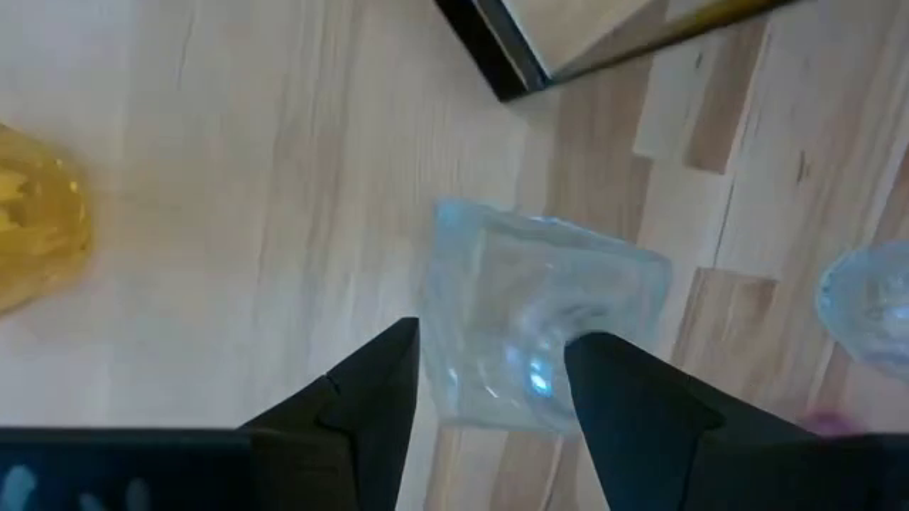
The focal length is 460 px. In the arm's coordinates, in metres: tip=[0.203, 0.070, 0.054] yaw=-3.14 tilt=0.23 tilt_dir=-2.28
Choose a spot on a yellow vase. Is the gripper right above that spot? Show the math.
Yellow vase: at (46, 224)
Going straight down, the gripper lands at: (457, 278)
Offset right in the picture ≈ -0.121 m
Offset up in the picture ≈ 0.025 m
Picture right, in the arm's axes = (cos(yaw), sin(yaw)) = (cos(-3.14), sin(-3.14)) = (-1.000, -0.002)
Picture up, in the arm's axes = (-sin(yaw), cos(yaw)) = (0.002, -1.000)
Move = offset right × picture right + offset up × picture up = -0.121 × (-1.000, -0.002) + 0.025 × (0.002, -1.000) = (0.121, -0.025) m
Target = tip + move = (0.203, 0.070) + (0.121, -0.025) = (0.324, 0.045) m
Length of the move = √(0.121² + (-0.025)²) = 0.124 m
Lined up (within 0.02 m)? 0.124 ≥ 0.02, so no
